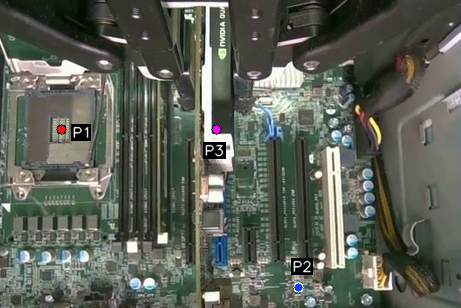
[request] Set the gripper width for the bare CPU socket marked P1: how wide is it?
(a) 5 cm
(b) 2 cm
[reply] (a)
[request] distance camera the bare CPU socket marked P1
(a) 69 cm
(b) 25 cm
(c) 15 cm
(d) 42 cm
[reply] (b)
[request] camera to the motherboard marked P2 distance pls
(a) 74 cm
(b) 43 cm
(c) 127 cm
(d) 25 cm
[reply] (d)
